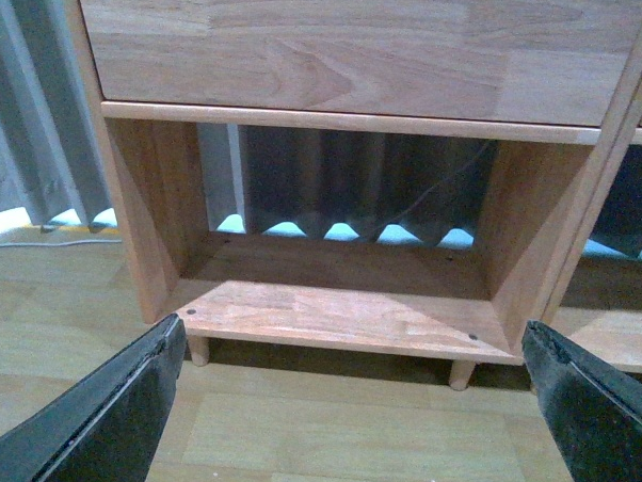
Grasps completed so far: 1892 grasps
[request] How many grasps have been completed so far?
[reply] So far, 1892 grasps have been completed.
[request] What's the range from the camera to the pale wood floor at (x=294, y=430)? No need to be exact.
[reply] 66 centimetres
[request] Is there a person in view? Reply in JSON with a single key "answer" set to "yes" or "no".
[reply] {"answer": "no"}
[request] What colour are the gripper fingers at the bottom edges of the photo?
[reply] The gripper fingers are black.
[request] Looking at this photo, is point (x=420, y=333) or point (x=419, y=53) farther from where the picture was taken?
[reply] Point (x=420, y=333)
[request] Using depth, how far is point (x=555, y=351) from the pale wood floor at (x=294, y=430)? No need to be exact.
[reply] 64 centimetres
[request] If you stretched a string from point (x=253, y=49) straight to point (x=420, y=333), how long would it be? No need to be exact.
[reply] 48 centimetres
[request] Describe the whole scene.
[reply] A wooden shelf unit with an empty open compartment stands on short legs on a pale wood floor. Behind it is a dark, ridged surface with bright gaps along its lower edge. Two dark gripper fingers reach in from the lower left and right.
